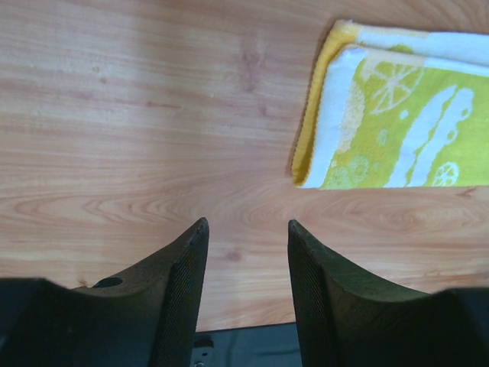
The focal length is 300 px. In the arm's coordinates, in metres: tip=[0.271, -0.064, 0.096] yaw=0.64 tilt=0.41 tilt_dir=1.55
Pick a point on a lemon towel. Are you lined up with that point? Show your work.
Lemon towel: pixel (396, 116)
Spot straight below the gripper: (218, 154)
Error right in the image ≈ 0.137 m
Error up in the image ≈ 0.023 m
Image right, in the arm's axes = (cos(yaw), sin(yaw)) = (cos(0.64), sin(0.64)) = (0.802, 0.597)
Image up, in the arm's axes = (-sin(yaw), cos(yaw)) = (-0.597, 0.802)
Move = error right * image right + error up * image up = 0.137 * (0.802, 0.597) + 0.023 * (-0.597, 0.802) = (0.096, 0.100) m
Target = tip + move = (0.271, -0.064) + (0.096, 0.100) = (0.367, 0.036) m
Distance to move = sqrt(0.096^2 + 0.100^2) = 0.139 m
Lined up (within 0.02 m)? 0.139 >= 0.02, so no
